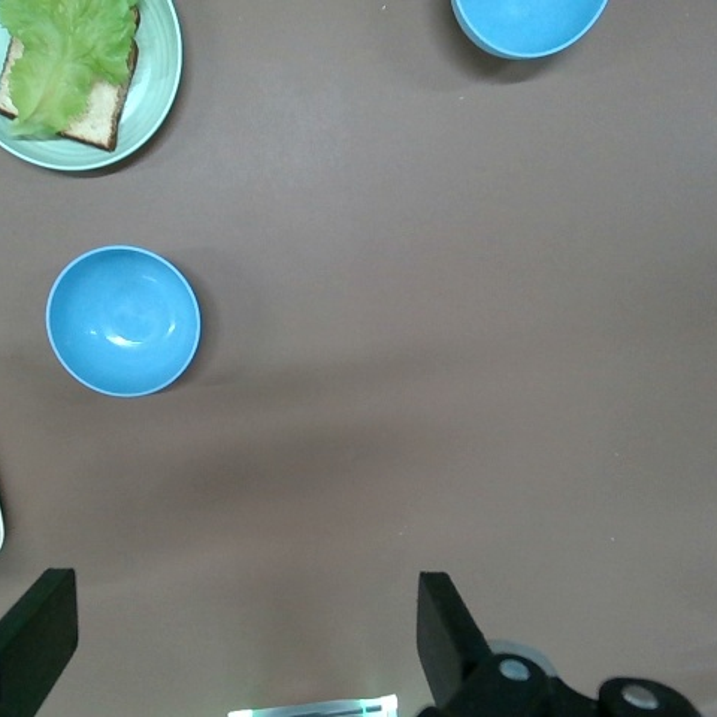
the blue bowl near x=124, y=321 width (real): 14 cm
